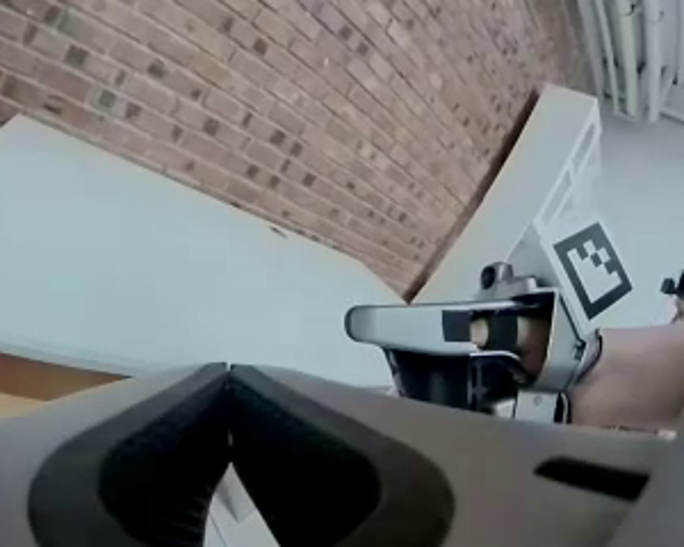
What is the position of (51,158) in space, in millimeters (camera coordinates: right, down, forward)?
(-487, -183, 426)

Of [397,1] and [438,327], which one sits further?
[397,1]

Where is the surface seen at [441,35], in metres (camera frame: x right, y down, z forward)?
(0.392, -0.786, 1.056)

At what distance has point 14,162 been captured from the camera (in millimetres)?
337

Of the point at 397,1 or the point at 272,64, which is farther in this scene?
the point at 397,1

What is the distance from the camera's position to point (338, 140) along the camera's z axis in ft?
3.391

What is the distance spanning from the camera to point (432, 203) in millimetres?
1552

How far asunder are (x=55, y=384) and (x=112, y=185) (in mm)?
367

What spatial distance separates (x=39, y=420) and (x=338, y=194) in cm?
115.4

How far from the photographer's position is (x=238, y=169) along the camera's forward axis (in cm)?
87.8

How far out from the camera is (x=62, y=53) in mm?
447

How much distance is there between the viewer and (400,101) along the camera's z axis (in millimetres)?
1102

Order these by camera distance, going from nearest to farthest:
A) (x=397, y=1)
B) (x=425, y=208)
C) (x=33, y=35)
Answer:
(x=33, y=35), (x=397, y=1), (x=425, y=208)

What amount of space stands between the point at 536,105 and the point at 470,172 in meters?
0.498

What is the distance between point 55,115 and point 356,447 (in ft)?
2.690

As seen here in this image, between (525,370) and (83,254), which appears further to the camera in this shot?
(83,254)

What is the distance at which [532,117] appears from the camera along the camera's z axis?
62.82 inches

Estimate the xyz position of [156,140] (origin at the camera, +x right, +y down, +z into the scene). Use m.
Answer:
(-0.428, -0.310, 0.689)

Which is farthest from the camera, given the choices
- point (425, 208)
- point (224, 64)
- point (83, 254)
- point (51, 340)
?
point (425, 208)

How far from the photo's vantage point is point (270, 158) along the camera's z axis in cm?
92.0

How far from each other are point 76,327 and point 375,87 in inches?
41.07

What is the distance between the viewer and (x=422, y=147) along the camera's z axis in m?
1.304

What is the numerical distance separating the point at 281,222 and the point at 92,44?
2.436ft
